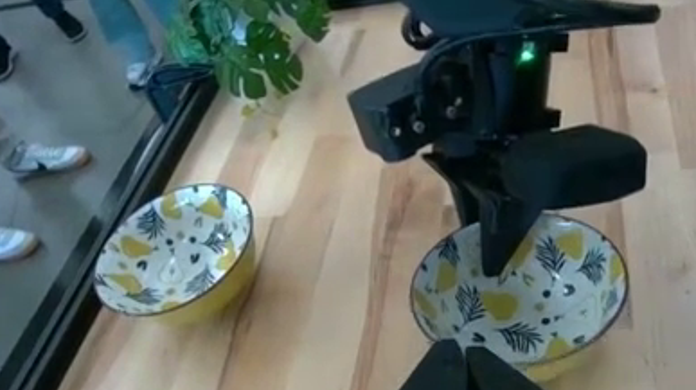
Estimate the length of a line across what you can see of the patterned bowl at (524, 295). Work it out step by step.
Actual span ≈ 11.2 cm
Edge pixels: (430, 251), (613, 322)
Span in the image = √((613 − 430)² + (322 − 251)²) = 196 px
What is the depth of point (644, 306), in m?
0.364
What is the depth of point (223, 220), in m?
0.456
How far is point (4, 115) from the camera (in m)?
2.453
